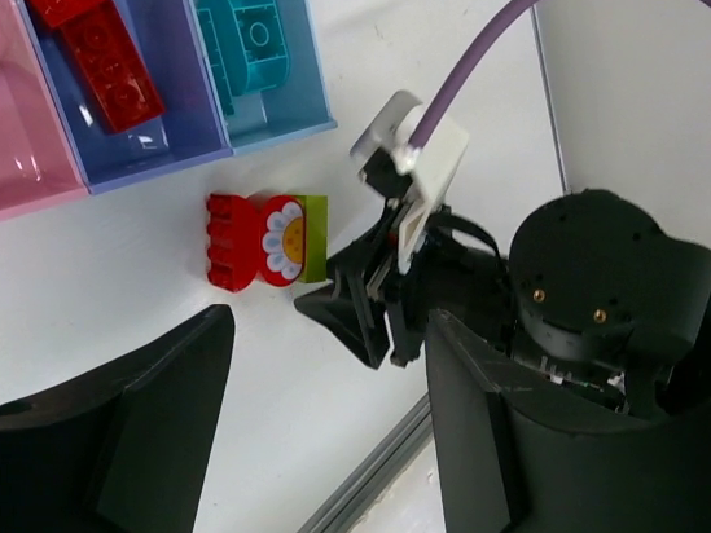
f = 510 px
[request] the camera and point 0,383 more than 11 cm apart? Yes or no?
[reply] Yes.
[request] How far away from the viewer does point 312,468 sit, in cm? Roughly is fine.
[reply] 44
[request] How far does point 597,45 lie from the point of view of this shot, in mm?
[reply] 589
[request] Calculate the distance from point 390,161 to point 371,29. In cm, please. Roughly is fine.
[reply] 23
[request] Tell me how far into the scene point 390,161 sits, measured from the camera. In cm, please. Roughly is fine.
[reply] 23
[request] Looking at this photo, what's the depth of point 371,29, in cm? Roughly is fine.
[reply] 41
